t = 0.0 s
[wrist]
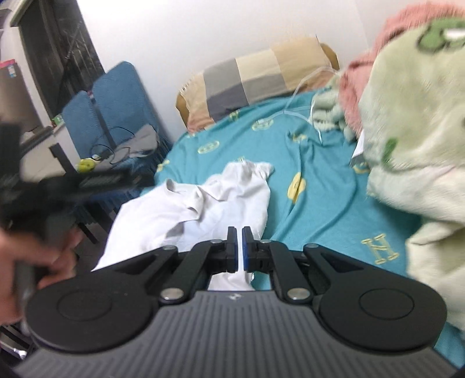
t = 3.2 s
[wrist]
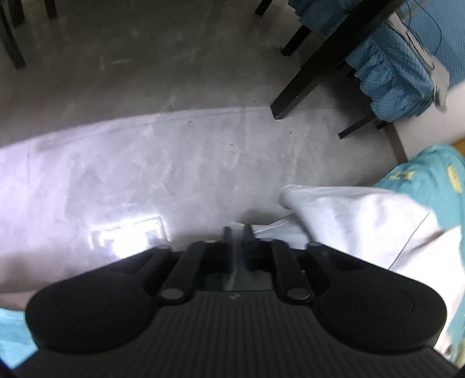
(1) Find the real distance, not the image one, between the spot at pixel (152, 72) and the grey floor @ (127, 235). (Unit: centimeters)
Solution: 46.6
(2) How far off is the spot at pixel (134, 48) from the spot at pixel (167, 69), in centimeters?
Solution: 15.7
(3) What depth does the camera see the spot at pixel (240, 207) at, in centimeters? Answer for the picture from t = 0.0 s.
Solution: 32.3
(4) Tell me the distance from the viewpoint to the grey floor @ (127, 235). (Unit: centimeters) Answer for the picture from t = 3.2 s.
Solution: 42.0
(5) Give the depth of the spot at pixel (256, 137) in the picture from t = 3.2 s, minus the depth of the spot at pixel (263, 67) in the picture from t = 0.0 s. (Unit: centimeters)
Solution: -20.8
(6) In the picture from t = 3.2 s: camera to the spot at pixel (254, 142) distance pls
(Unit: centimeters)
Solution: 61.0
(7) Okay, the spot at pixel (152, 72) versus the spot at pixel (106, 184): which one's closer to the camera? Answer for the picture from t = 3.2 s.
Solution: spot at pixel (106, 184)
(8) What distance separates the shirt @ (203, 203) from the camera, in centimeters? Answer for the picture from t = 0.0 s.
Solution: 38.3
